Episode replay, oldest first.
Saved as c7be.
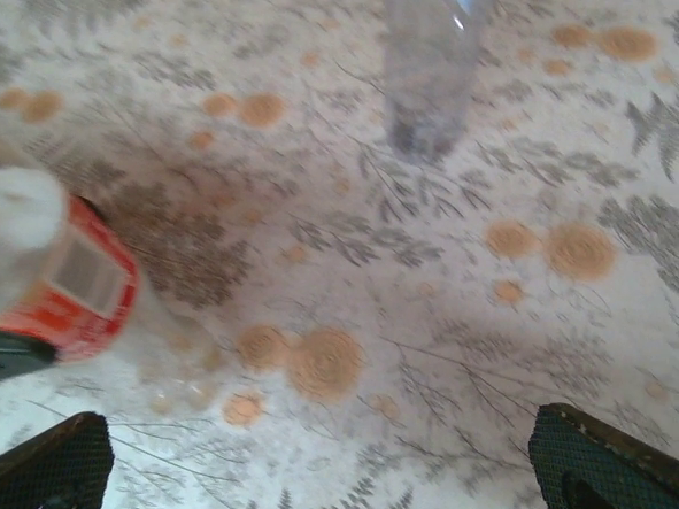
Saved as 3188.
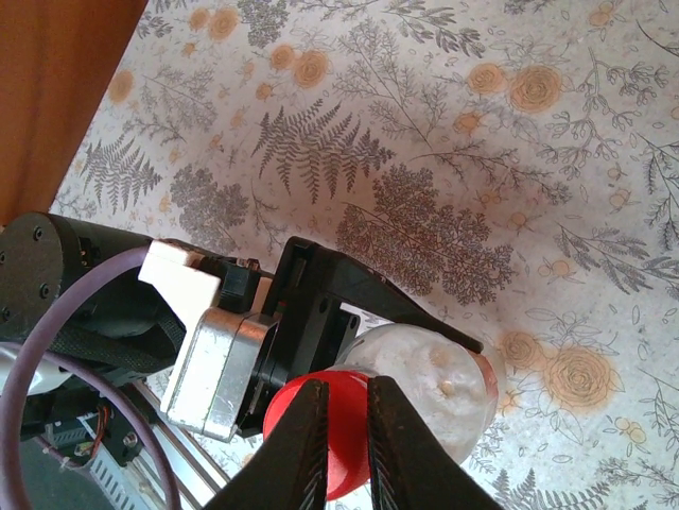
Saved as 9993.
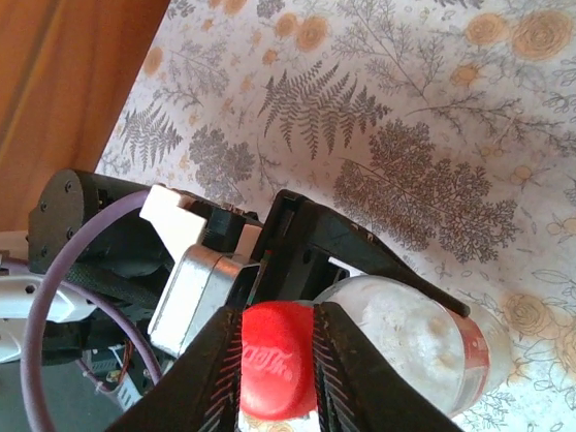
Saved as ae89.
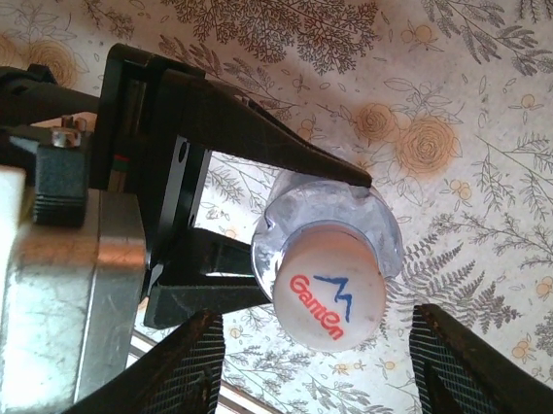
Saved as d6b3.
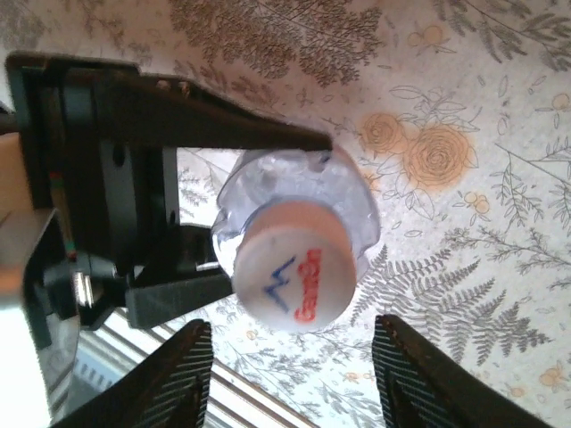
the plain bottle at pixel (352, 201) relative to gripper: 1.8 centimetres right; 2.8 centimetres up; 2.7 centimetres forward
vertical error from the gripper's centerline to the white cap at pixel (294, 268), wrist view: 2.4 centimetres up
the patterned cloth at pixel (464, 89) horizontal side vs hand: right
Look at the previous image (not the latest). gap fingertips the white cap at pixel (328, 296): 0.7 centimetres
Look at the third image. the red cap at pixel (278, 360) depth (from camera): 10.5 centimetres
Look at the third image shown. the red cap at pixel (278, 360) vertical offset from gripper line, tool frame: 1.6 centimetres down
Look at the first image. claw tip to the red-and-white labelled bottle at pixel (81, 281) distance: 9.4 centimetres
